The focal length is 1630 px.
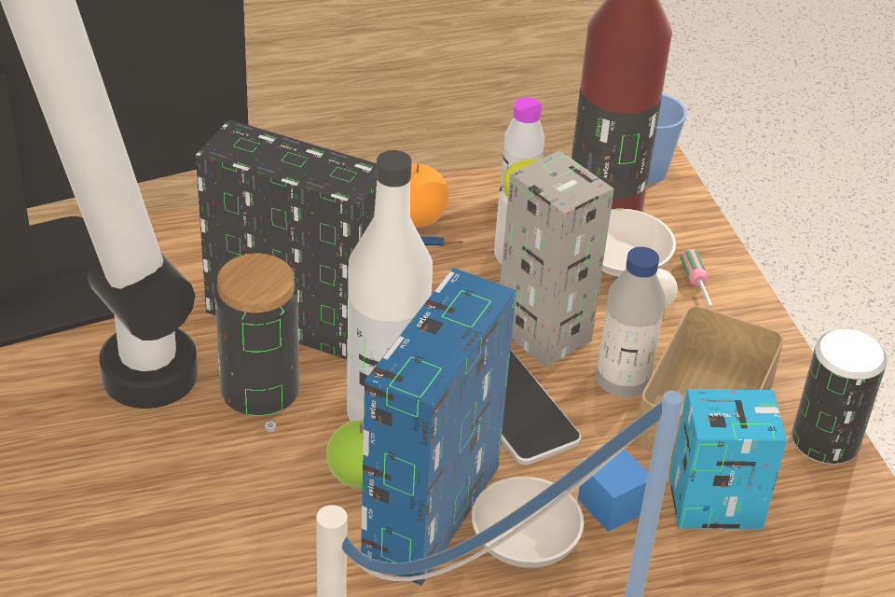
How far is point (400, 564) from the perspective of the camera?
3.956ft

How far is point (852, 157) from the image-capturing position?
3.557 meters

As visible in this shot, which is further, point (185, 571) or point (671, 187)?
point (671, 187)

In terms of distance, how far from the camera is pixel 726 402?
4.747 feet

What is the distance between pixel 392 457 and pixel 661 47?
57.8 cm

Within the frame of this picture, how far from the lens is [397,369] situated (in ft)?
4.284

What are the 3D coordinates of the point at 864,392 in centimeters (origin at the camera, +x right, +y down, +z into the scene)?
(38.3, 8.6, 149.3)

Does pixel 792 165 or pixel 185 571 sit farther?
pixel 792 165

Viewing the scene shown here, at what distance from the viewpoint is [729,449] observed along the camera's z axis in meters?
1.420

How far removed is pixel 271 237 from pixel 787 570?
0.574m

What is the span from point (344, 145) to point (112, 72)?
564 millimetres

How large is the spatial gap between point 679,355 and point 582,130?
27.4 cm

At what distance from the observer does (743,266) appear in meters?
1.776

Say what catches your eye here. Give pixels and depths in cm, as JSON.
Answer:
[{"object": "jar", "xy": [257, 334], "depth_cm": 149.2}, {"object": "cube", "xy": [615, 492], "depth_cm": 145.8}]

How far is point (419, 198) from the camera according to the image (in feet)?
5.752

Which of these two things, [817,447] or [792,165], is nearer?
[817,447]

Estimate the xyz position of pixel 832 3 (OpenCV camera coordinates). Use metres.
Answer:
(0.956, -0.734, 4.044)

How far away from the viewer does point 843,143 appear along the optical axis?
3595 mm
